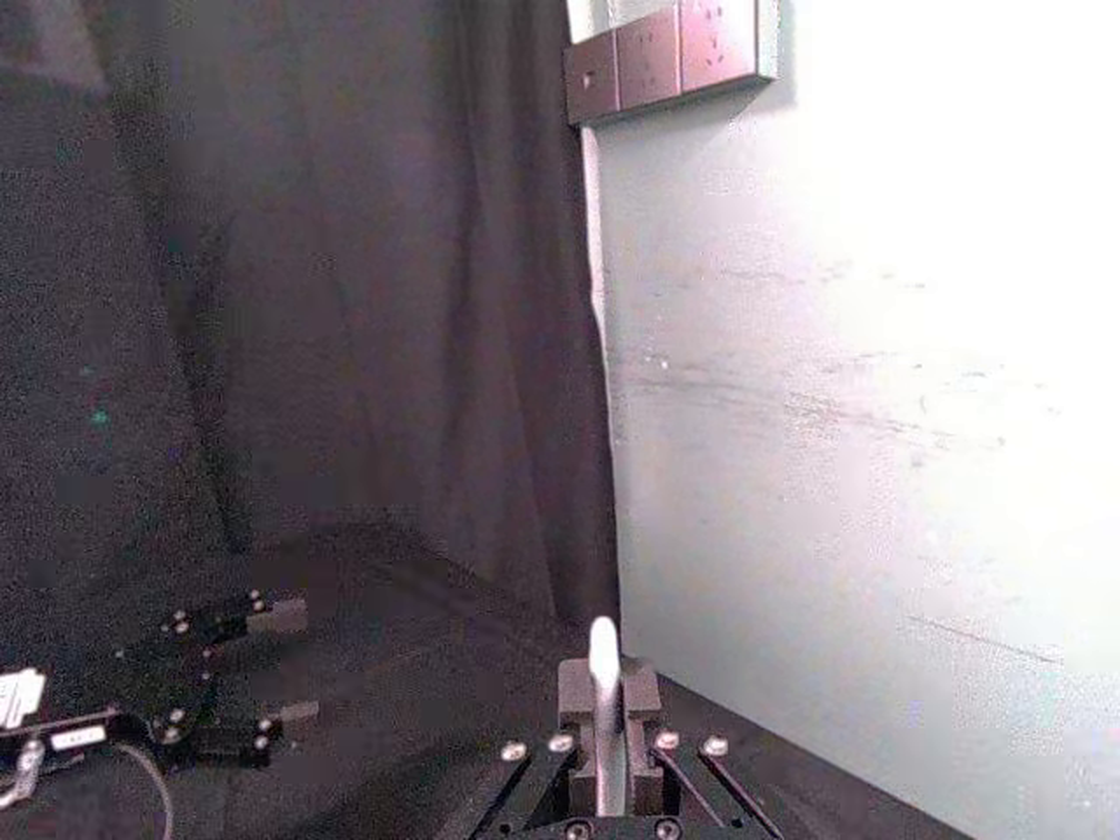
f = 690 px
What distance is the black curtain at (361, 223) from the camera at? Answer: ~80.6 centimeters
